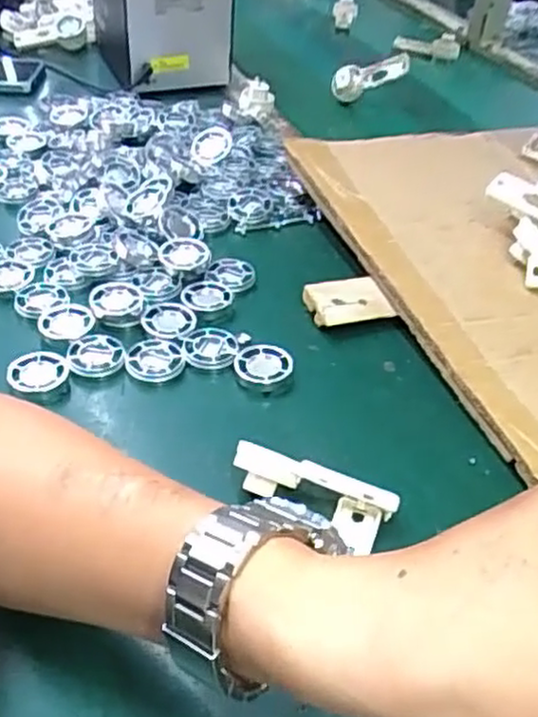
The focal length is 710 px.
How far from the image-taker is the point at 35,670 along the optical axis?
1.031 ft

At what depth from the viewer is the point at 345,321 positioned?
0.531m

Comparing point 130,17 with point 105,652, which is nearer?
point 105,652

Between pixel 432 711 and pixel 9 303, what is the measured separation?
44.6 centimetres

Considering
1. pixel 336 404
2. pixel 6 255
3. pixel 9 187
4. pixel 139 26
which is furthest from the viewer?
pixel 139 26

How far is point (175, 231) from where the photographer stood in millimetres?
596

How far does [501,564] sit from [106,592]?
0.135 m

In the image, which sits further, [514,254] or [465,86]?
[465,86]

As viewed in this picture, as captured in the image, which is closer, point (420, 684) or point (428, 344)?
point (420, 684)

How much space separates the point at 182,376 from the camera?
0.480m

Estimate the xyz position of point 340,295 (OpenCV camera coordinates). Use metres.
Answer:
(0.052, -0.046, 0.543)

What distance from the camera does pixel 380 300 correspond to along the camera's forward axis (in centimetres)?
54.4

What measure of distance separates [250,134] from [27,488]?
579 mm

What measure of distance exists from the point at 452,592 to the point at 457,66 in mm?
1093

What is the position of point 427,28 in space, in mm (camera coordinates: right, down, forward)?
(261, -543, 1268)

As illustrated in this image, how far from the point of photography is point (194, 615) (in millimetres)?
207

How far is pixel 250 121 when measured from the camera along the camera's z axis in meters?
0.781

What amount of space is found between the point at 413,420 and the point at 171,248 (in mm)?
236

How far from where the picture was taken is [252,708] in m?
0.308

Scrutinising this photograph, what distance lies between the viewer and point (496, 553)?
7.28 inches

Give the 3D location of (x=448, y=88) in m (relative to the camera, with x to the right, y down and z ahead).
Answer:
(0.250, -0.375, 1.065)

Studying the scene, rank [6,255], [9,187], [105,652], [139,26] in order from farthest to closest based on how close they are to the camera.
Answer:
1. [139,26]
2. [9,187]
3. [6,255]
4. [105,652]

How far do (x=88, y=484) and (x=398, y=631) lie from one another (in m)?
0.129
